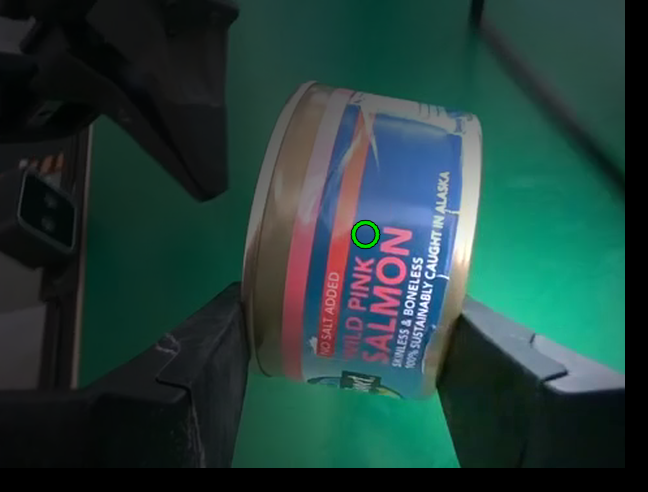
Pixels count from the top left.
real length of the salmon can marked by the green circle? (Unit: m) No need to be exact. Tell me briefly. Roughly 0.07 meters at its longest.
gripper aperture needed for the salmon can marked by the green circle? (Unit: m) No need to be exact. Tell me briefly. 0.05 meters or so.
